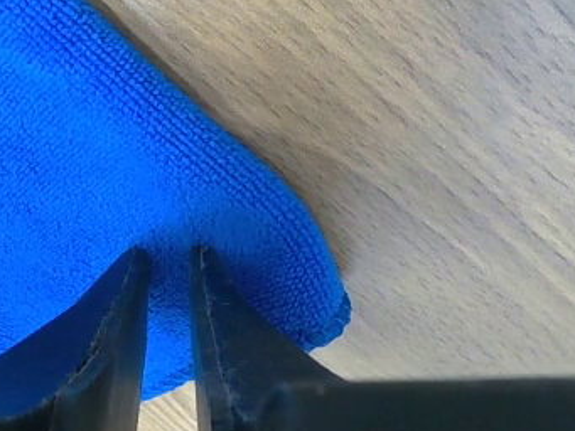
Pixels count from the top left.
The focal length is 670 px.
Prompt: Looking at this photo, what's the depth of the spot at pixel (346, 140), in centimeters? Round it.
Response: 13 centimeters

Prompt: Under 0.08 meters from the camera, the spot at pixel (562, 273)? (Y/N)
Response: N

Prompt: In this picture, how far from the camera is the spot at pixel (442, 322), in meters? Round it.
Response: 0.16 meters

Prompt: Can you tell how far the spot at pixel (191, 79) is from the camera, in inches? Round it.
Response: 5 inches

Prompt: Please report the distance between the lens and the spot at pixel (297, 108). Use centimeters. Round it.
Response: 12 centimeters

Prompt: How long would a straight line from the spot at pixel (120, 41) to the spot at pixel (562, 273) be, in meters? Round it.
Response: 0.10 meters

